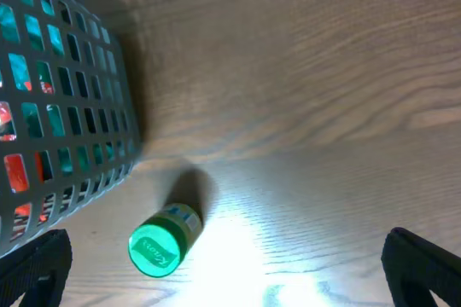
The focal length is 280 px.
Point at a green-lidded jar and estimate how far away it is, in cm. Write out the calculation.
Pixel: (161, 240)
Edges: (137, 267), (194, 210)
Size in pixels = sqrt((194 - 137)^2 + (267 - 210)^2) = 81 px
Physical size ≈ 9.8 cm
Depth = focal length * physical size / size in pixels = 280 * 9.8 / 81 = 33.9 cm
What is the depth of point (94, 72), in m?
0.293
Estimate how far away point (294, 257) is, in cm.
36.9
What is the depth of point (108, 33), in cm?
34.5
